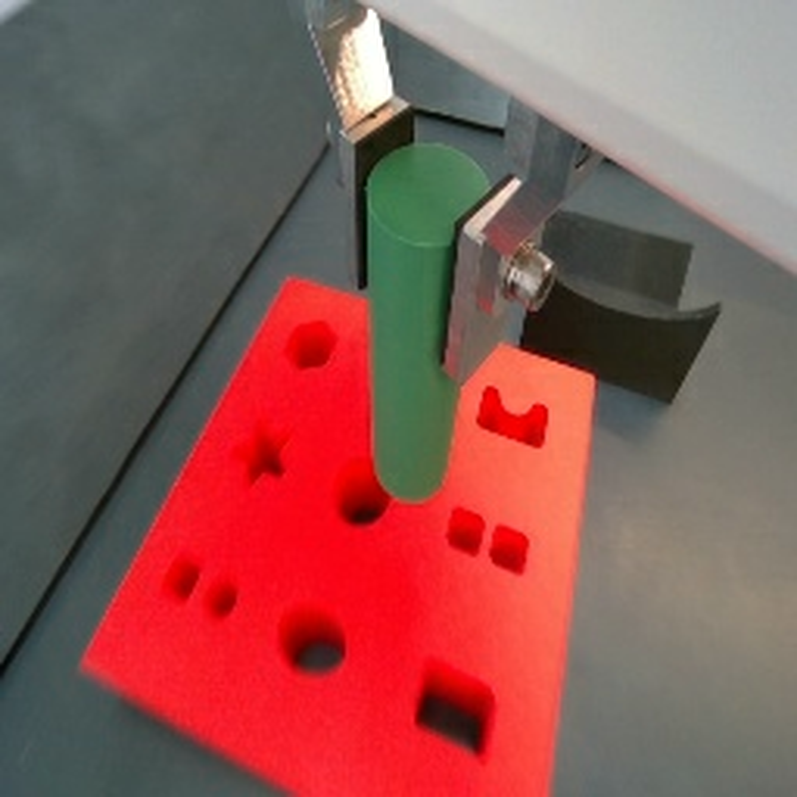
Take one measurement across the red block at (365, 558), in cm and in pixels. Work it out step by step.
Actual span ≈ 22.7 cm
Edge pixels: (169, 495), (566, 623)
Apparent span = √((566 − 169)² + (623 − 495)²) = 417 px
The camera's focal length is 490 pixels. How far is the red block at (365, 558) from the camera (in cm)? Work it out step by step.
Distance from the camera = focal length × actual span ÷ apparent span = 490 × 22.7 ÷ 417 = 26.7 cm
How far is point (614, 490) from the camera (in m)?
0.335
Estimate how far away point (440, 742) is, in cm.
22.3
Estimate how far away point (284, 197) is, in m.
0.495
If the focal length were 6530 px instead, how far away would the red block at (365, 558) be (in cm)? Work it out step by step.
Distance from the camera = focal length × actual span ÷ apparent span = 6530 × 22.7 ÷ 417 = 355.5 cm
